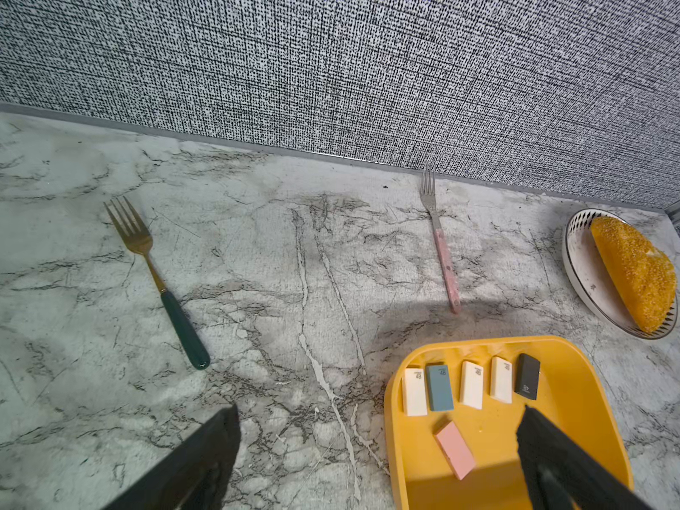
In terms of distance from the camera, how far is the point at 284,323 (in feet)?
1.04

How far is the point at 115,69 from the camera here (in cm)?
36.3

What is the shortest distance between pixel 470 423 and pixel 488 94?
0.39m

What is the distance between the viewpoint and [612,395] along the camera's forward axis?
13.33 inches

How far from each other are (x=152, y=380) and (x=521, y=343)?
36.8 centimetres

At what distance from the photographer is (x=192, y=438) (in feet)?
0.28

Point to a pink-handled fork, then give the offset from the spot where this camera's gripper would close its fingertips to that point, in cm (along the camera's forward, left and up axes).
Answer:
(443, 247), offset (29.0, -13.5, 6.2)

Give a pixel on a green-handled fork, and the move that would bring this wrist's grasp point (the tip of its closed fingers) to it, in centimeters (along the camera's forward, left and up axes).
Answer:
(154, 274), offset (22.1, 19.8, 3.3)

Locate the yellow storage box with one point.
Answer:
[393,420]

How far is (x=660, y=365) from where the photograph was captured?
1.208ft

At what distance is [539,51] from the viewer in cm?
32.5

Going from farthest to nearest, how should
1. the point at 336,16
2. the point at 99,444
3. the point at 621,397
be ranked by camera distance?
the point at 621,397 → the point at 336,16 → the point at 99,444

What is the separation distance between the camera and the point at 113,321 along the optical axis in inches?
11.58

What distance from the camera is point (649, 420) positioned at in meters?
0.33

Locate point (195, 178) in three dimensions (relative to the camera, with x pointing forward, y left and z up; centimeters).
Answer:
(37.2, 17.2, 8.7)

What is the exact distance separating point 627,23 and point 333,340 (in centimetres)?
47.7

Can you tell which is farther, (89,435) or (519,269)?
(519,269)

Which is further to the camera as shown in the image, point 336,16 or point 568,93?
point 568,93

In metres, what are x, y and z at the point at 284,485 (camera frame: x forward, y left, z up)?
(0.258, 0.048, -0.193)

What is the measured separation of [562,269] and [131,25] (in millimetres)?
617
